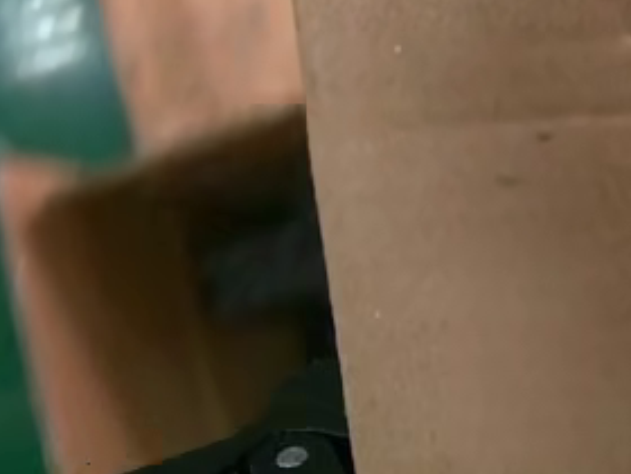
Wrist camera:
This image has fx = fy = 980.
1. Point [400, 332] or point [34, 120], which one's closer?
Options: point [34, 120] | point [400, 332]
point [400, 332]
2. Point [499, 441] or point [57, 12], which one's closer?
Options: point [57, 12] | point [499, 441]
point [499, 441]
3. Point [43, 111] or point [357, 380], which one's closer?
Options: point [43, 111] | point [357, 380]
point [357, 380]
4. Point [59, 55] is how far from the camera?
Options: 1.38 m | 0.68 m
0.68 m
5. how far between point [59, 55] and point [499, 441]
Options: 0.18 m | 0.34 m | 0.61 m
0.61 m
